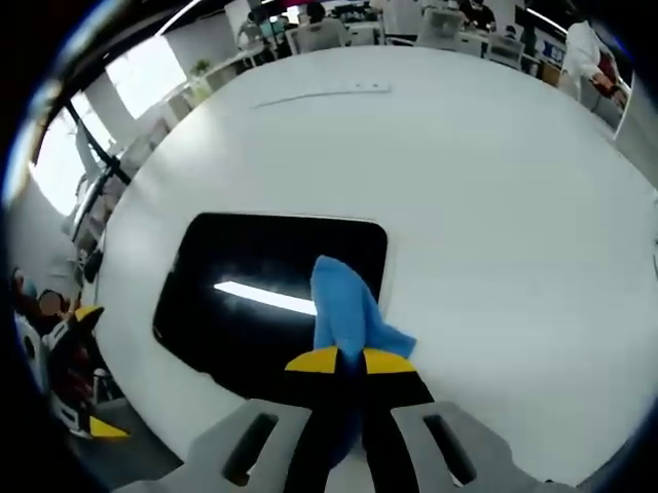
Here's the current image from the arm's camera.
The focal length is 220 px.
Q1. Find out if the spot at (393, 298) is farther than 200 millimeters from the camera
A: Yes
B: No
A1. B: No

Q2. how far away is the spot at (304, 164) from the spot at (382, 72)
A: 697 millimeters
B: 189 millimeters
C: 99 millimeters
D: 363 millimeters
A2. D: 363 millimeters

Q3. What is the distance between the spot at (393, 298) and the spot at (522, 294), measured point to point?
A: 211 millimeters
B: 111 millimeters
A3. B: 111 millimeters

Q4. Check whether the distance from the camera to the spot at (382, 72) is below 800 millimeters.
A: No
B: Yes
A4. B: Yes

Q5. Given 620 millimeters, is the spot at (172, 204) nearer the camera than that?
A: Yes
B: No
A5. A: Yes

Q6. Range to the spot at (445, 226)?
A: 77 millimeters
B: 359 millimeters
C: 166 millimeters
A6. C: 166 millimeters

